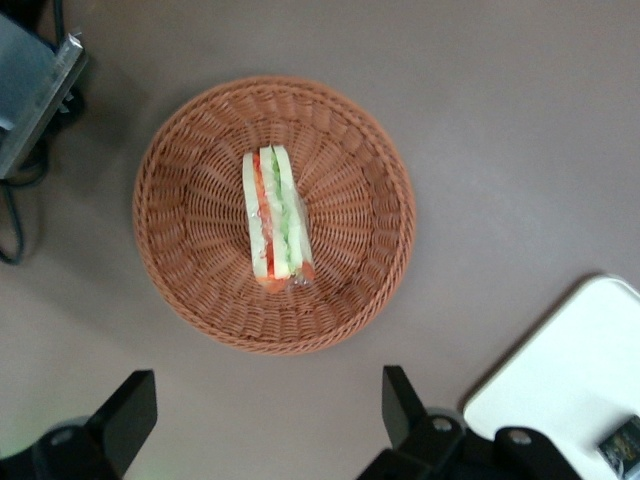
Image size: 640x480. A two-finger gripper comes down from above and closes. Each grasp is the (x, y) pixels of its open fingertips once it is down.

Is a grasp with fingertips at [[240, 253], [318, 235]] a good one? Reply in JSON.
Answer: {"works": true}

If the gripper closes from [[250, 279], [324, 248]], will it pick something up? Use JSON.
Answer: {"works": true}

